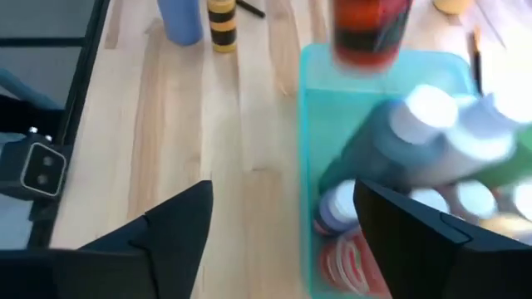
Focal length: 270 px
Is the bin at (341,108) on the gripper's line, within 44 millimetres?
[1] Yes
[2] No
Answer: 2
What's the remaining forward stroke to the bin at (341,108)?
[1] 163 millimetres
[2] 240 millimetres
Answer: 2
